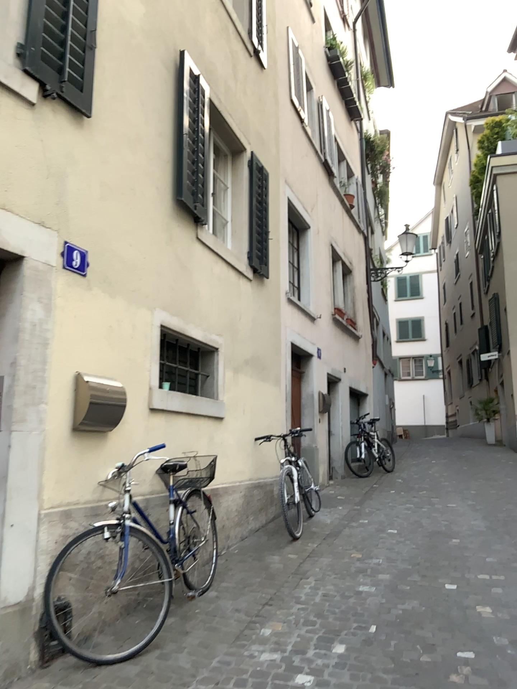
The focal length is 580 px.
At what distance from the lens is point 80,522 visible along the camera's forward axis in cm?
328

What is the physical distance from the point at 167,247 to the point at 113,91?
1160 mm

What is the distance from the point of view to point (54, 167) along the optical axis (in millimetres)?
3258

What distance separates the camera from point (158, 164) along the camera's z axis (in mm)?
4426

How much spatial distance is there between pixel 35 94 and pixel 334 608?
3509 mm

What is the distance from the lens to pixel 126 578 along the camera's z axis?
365 cm

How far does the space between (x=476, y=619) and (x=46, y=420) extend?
9.21 ft

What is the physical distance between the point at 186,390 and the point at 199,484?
81 cm

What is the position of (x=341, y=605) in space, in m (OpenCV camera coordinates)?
(0.53, 1.69, 3.70)

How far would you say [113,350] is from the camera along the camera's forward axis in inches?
146

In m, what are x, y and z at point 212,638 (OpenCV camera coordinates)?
(-0.26, 1.66, 3.24)

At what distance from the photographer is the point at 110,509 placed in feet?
11.3

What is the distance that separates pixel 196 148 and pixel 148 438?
250cm

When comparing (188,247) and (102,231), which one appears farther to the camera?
(188,247)

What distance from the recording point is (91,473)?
3.42 meters

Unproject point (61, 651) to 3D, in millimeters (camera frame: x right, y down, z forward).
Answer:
(-1007, 1574, 2941)

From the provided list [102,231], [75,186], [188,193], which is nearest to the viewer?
[75,186]

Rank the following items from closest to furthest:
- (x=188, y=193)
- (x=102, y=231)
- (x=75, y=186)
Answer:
1. (x=75, y=186)
2. (x=102, y=231)
3. (x=188, y=193)

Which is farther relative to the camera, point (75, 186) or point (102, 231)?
point (102, 231)

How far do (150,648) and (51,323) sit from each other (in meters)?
1.85

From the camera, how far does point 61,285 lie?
3258 mm

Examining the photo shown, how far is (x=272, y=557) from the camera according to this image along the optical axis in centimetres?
478
